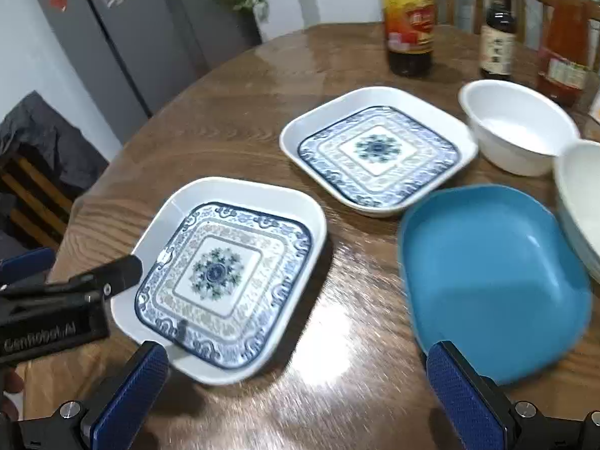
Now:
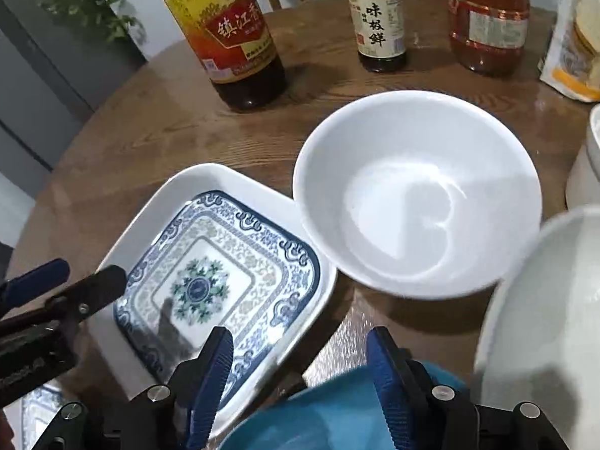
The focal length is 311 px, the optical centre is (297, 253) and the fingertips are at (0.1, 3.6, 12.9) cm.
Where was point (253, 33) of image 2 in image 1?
[428, 29]
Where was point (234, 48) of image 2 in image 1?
[415, 33]
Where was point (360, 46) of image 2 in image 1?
[482, 62]
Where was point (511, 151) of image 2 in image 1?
[571, 131]
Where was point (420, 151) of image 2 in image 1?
[519, 122]
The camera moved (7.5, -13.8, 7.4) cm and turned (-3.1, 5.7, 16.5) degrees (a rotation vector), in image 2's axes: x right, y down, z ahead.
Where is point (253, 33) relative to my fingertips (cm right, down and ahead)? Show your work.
Match in image 1: (428, 29)
Lens distortion: too large to triangulate
Depth ≈ 18.9 cm
Right of the camera ≈ -3.3 cm
Down from the camera ≈ -16.4 cm
From the fingertips = (right, down, depth) - fingertips = (-3.3, -16.4, 18.9) - (0.1, 3.6, 12.9) = (-3.4, -20.0, 6.0) cm
Would the fingertips close on that exact spot? no
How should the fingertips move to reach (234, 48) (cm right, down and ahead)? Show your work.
Match in image 1: (415, 33)
Lens distortion: too large to triangulate
Depth ≈ 19.1 cm
Right of the camera ≈ -4.7 cm
Down from the camera ≈ -15.2 cm
From the fingertips = (right, down, depth) - fingertips = (-4.7, -15.2, 19.1) - (0.1, 3.6, 12.9) = (-4.8, -18.8, 6.2) cm
Would the fingertips close on that exact spot? no
